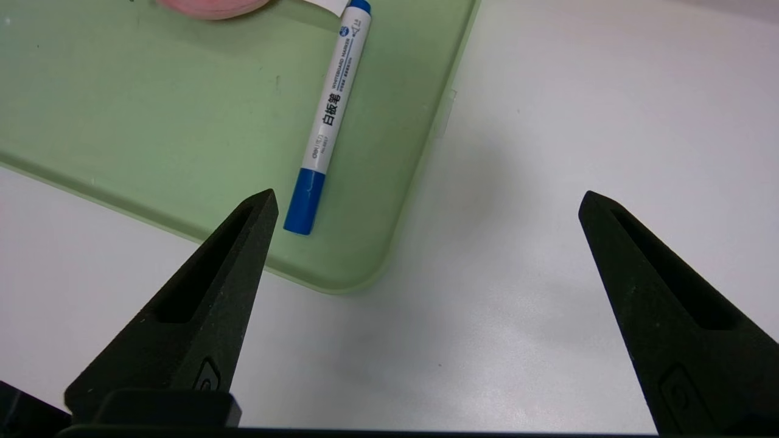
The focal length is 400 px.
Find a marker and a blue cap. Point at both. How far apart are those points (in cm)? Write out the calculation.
Marker: pixel (355, 22), depth ≈ 23.2 cm
Blue cap: pixel (299, 222), depth ≈ 23.4 cm
Gap in the image plane ≈ 12.3 cm
Depth gap = 23.4 - 23.2 = 0.2 cm
Straight-line distance = √(gap in the image plane² + depth gap²) = √(12.3² + 0.2²) = 12.3 cm
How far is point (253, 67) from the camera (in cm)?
25.7
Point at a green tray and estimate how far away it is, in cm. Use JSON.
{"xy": [158, 101], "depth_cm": 26.5}
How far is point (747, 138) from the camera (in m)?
0.218
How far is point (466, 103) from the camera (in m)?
0.239
